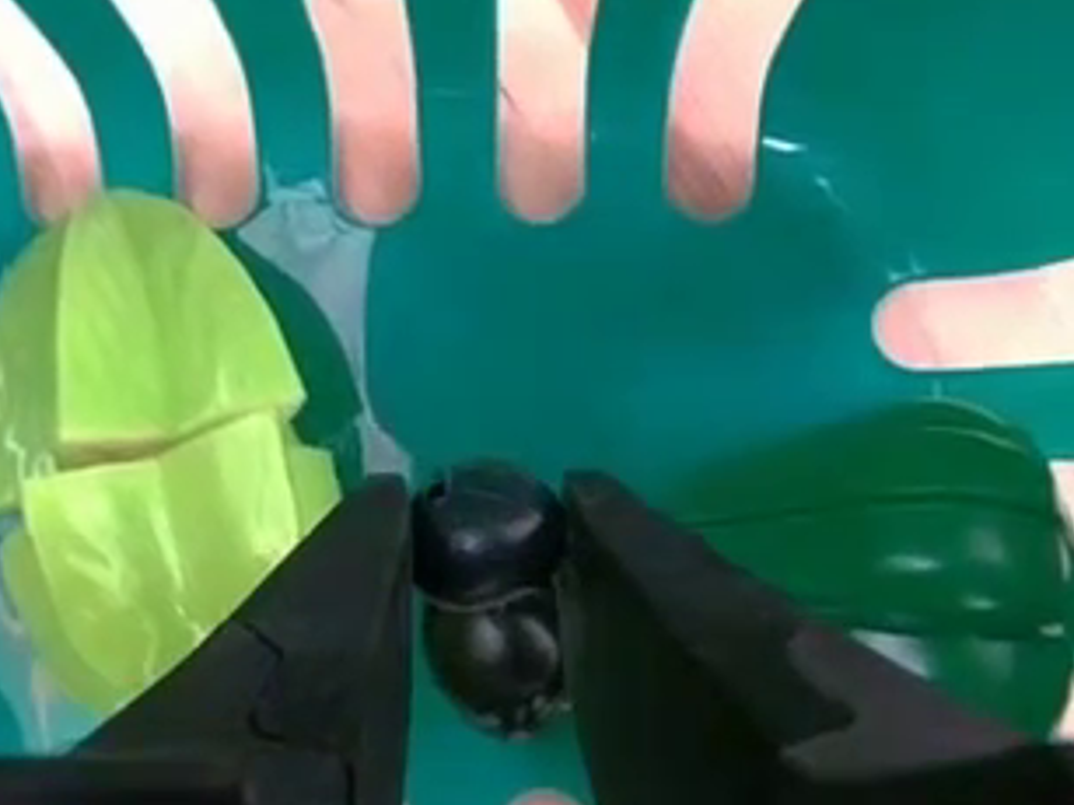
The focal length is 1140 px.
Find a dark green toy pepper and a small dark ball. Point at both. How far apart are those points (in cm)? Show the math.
Dark green toy pepper: at (893, 516), depth ≈ 13.4 cm
Small dark ball: at (488, 512), depth ≈ 10.1 cm
Offset in the image plane ≈ 5.2 cm
Depth offset = 13.4 − 10.1 = 3.3 cm
Distance = √(offset in the image plane² + depth offset²) = √(5.2² + 3.3²) = 6.2 cm
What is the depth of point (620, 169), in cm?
17.5
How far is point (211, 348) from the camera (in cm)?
14.5
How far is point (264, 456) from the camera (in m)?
0.137
